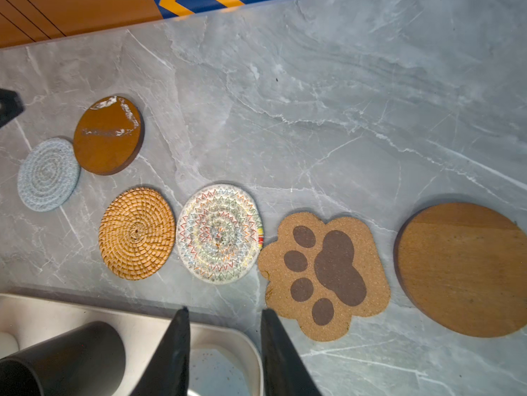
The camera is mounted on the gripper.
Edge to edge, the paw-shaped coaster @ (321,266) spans 11.8 cm.
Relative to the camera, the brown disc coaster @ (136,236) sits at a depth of 30.2 cm.
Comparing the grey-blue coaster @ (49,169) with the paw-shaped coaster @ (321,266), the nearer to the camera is the paw-shaped coaster.
